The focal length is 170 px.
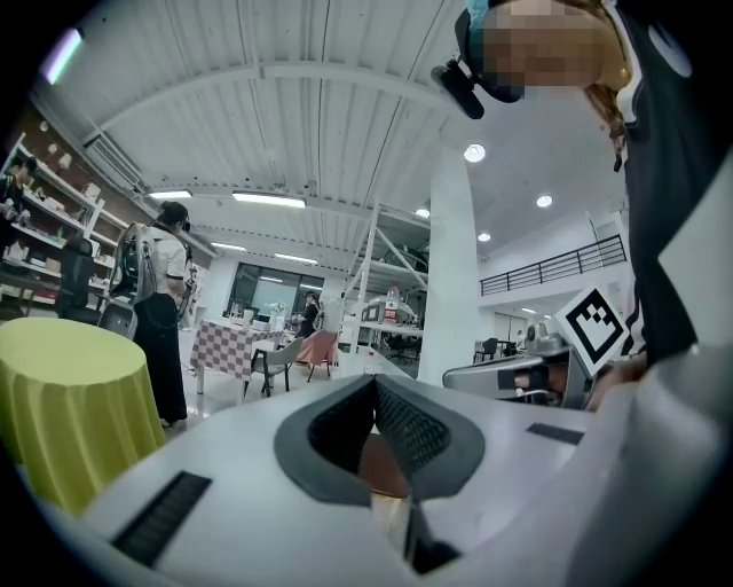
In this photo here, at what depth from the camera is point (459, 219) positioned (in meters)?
1.092

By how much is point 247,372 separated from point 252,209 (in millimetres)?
3265

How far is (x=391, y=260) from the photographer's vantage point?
4.461 ft

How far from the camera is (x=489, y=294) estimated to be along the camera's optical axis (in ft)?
22.576

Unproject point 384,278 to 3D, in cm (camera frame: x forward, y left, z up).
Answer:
(148.7, -12.2, 10.9)

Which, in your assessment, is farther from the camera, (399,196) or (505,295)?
(505,295)

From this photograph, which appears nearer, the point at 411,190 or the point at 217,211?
the point at 411,190

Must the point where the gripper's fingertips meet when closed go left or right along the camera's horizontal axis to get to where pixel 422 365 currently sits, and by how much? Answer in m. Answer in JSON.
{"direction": "right", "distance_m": 0.326}

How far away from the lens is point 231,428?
53 millimetres

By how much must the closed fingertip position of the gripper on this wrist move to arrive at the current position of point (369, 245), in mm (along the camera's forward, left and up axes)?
(1041, 14, 358)

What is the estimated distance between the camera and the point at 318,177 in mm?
2163

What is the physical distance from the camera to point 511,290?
584.7 centimetres

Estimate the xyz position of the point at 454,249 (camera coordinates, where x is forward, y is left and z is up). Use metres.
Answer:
(1.044, -0.547, 0.269)

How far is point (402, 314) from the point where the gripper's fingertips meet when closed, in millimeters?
1345

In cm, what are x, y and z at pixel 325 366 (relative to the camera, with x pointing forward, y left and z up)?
(322.1, 88.5, -151.6)

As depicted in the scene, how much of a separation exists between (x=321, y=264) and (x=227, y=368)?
3.895 metres

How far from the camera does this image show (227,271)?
4.329 m

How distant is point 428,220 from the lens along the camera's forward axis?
1.343m

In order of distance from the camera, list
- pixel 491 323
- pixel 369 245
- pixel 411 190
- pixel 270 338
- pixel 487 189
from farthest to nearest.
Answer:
pixel 491 323 → pixel 487 189 → pixel 411 190 → pixel 270 338 → pixel 369 245

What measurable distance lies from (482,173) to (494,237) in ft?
11.428

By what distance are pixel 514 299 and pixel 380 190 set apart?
6766 millimetres

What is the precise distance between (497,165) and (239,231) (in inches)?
272.34

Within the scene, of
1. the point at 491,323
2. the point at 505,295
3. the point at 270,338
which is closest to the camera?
the point at 270,338

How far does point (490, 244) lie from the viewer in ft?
21.568

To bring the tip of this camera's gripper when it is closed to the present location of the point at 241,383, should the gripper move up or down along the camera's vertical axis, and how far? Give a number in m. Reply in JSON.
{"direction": "down", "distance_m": 0.796}

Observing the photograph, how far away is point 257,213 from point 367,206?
2.436 meters

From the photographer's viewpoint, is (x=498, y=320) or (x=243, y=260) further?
(x=498, y=320)
